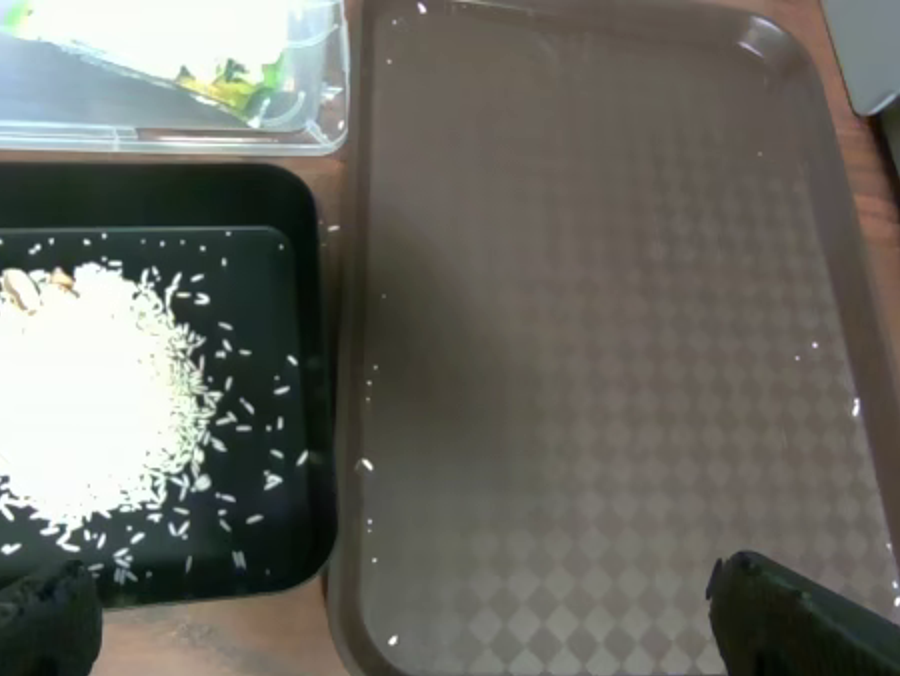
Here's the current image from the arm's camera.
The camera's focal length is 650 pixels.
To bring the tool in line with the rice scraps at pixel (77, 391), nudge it left.
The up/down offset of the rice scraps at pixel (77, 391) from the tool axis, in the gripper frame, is 65mm down.
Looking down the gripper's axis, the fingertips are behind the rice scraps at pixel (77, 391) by 179mm.
